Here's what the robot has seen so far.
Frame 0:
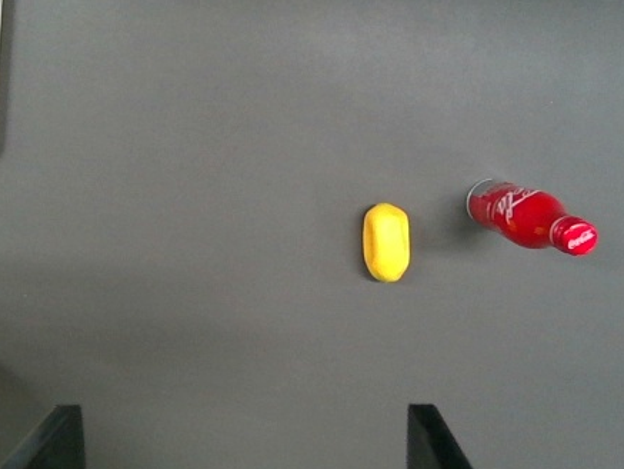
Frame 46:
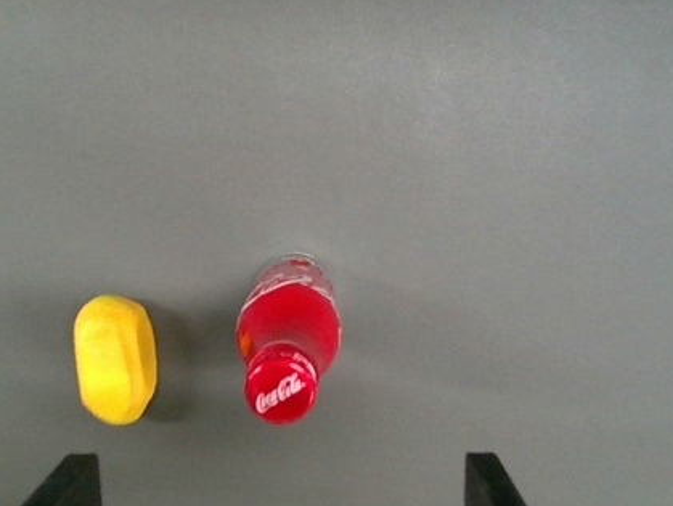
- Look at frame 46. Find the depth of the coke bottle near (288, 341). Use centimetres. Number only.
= 24.4
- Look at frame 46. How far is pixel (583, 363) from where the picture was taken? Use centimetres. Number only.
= 42.5
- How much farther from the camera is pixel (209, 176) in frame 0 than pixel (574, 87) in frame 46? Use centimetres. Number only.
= 17.8
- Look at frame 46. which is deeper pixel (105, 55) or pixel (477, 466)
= pixel (105, 55)
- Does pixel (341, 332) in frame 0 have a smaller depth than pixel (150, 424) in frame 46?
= no
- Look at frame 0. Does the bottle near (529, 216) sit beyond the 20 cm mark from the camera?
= yes
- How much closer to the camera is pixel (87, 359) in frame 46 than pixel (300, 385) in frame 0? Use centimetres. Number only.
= 27.2
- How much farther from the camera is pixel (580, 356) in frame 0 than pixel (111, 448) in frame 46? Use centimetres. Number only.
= 23.3
